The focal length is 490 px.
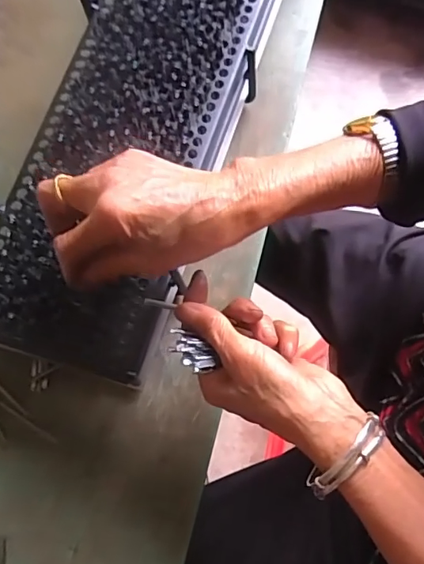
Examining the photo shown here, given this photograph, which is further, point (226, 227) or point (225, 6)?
point (225, 6)

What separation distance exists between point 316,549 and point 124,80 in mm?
451

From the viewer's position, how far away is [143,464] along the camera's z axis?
0.406 meters

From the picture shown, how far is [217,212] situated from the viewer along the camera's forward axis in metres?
0.314

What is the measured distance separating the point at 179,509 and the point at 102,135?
12.32 inches

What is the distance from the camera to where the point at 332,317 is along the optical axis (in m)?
0.540

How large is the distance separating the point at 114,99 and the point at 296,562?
0.445 meters

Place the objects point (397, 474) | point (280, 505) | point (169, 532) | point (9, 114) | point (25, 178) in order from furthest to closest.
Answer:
point (9, 114) > point (280, 505) > point (25, 178) > point (169, 532) > point (397, 474)

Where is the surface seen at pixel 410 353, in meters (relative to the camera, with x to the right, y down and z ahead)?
(0.181, 0.068, 0.429)

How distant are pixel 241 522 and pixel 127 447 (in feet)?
0.529

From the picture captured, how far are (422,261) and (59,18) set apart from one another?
457 millimetres

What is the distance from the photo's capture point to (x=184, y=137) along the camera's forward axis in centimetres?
42.5

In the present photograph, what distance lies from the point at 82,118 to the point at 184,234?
0.585 ft

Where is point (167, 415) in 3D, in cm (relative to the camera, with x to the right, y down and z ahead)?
(-3.8, 12.0, 42.3)

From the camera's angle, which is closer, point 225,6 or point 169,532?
point 169,532

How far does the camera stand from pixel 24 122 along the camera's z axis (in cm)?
53.7

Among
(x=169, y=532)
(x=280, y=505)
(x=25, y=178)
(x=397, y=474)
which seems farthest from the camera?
(x=280, y=505)

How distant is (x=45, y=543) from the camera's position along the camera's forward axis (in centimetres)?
39.2

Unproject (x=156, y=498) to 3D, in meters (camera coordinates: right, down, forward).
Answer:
(-0.046, 0.183, 0.395)

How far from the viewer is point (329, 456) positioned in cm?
27.9

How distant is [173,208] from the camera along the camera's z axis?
0.310 m

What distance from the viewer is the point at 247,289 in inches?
18.22

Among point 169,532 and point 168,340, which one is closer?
point 169,532
